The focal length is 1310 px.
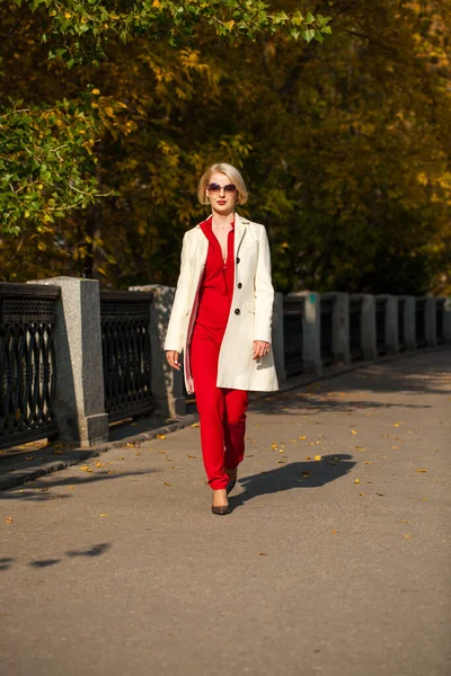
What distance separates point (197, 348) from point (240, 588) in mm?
2324

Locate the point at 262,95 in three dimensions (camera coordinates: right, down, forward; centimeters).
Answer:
(63, -415, 2236)

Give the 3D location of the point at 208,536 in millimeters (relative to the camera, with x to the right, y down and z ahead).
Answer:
(-94, 1075, 7074)

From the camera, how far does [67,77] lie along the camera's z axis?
18453 millimetres

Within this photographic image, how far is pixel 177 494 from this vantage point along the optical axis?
870 centimetres

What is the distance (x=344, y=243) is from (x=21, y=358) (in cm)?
2289

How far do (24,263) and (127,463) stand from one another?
9.92m

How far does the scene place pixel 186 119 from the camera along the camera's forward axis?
68.2 feet

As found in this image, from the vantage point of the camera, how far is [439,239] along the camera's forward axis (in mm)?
39250

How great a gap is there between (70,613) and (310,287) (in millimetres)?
27527

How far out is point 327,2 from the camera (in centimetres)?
2259

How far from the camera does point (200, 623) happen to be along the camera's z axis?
5164 millimetres

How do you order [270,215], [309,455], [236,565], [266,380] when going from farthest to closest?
[270,215], [309,455], [266,380], [236,565]

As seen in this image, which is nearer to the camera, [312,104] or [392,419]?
[392,419]

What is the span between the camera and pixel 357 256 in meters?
33.5

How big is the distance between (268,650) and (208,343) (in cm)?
329

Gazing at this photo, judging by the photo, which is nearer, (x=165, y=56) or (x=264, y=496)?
(x=264, y=496)

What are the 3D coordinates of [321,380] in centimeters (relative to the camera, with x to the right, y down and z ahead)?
(156, 69, 2123)

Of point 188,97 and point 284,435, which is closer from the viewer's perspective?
point 284,435

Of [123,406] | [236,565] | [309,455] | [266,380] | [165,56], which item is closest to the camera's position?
[236,565]

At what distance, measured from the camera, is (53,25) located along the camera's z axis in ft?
39.5

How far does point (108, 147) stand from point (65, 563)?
14.1m

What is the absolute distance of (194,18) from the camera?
1178 centimetres
